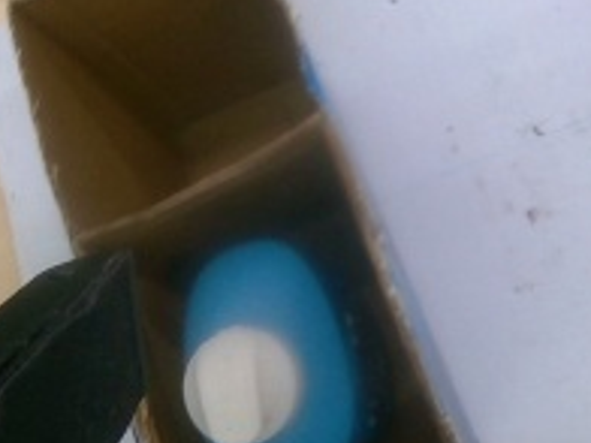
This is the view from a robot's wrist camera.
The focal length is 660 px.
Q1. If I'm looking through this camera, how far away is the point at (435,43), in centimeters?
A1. Its depth is about 38.8 cm.

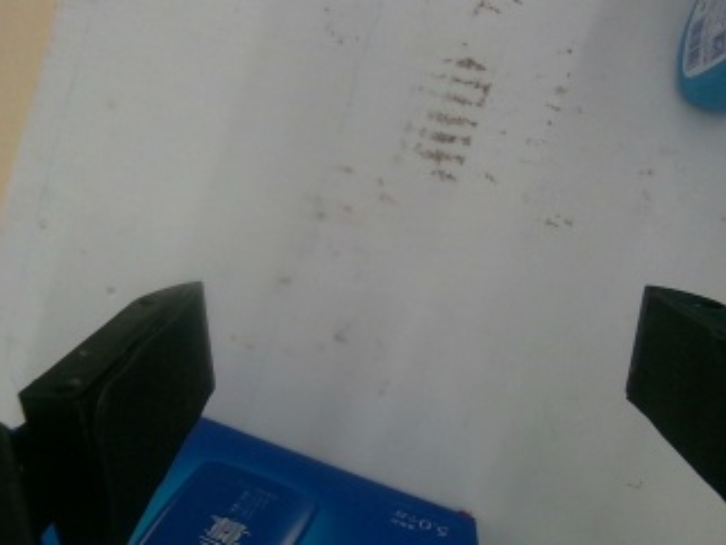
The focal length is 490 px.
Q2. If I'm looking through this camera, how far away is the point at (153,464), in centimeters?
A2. Its depth is about 7.6 cm.

